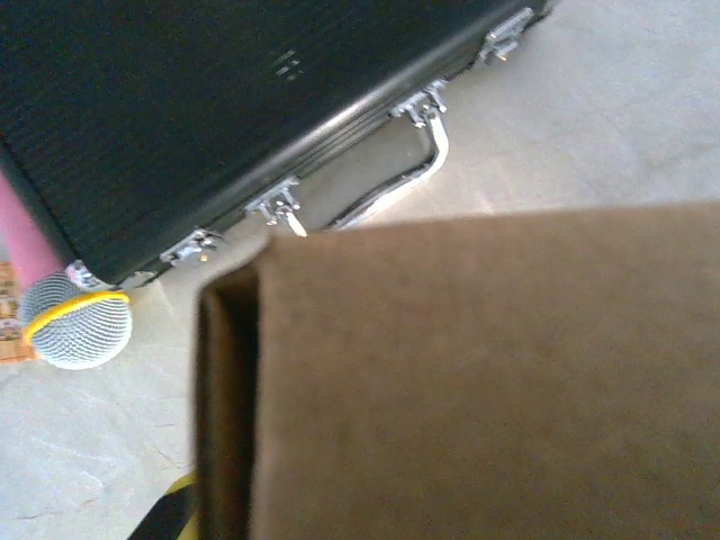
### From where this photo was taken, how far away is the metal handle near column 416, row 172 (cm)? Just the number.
25.5

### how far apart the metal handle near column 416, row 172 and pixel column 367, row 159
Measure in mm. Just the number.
31

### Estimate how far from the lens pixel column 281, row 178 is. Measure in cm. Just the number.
22.2

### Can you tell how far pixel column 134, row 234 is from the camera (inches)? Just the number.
8.0

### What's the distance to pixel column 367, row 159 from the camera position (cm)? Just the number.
26.4

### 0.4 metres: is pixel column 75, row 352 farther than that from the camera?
no

